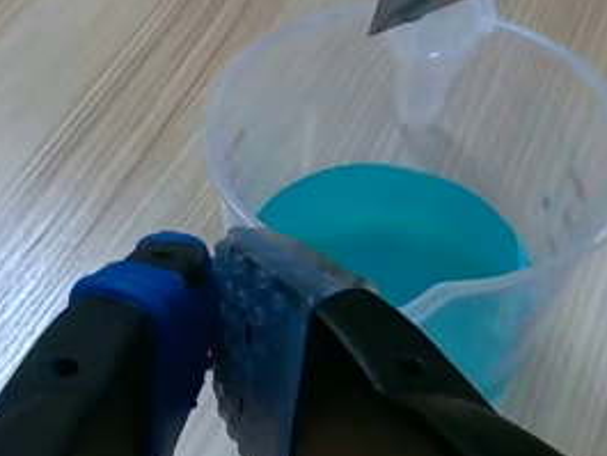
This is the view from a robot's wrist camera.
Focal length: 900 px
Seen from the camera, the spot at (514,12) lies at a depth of 37.3 cm.
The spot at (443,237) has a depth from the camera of 27.4 cm.
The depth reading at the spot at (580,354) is 27.8 cm.
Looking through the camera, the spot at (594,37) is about 36.6 cm away.
